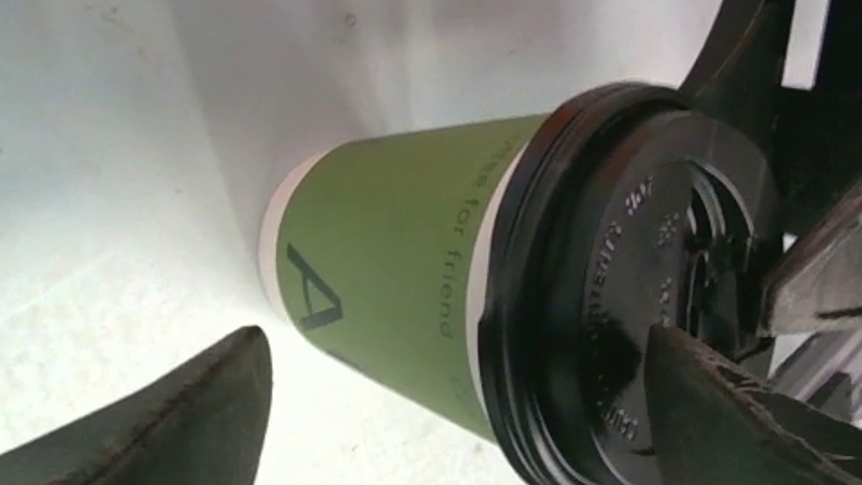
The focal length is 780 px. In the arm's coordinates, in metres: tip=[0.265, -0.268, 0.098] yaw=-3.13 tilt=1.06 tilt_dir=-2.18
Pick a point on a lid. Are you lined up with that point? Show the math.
Lid: at (615, 292)
Spot straight below the gripper: (455, 342)
Error right in the image ≈ 0.013 m
Error up in the image ≈ 0.011 m
Image right, in the arm's axes = (cos(yaw), sin(yaw)) = (cos(-3.13), sin(-3.13)) = (-1.000, -0.012)
Image up, in the arm's axes = (-sin(yaw), cos(yaw)) = (0.012, -1.000)
Move = error right * image right + error up * image up = 0.013 * (-1.000, -0.012) + 0.011 * (0.012, -1.000) = (-0.013, -0.011) m
Target = tip + move = (0.265, -0.268) + (-0.013, -0.011) = (0.252, -0.279) m
Distance to move = sqrt((-0.013)^2 + (-0.011)^2) = 0.017 m
Lined up (within 0.02 m)? 0.017 < 0.02, so yes
